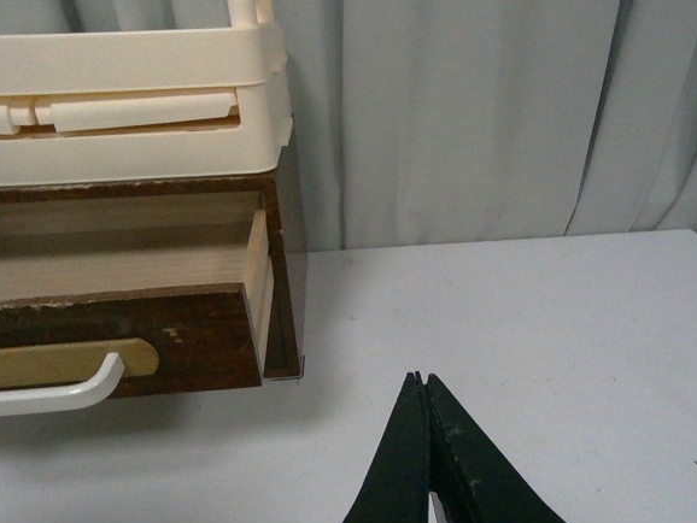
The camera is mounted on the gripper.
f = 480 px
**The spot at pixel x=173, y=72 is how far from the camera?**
About 0.346 metres.

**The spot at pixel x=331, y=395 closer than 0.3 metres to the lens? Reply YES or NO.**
NO.

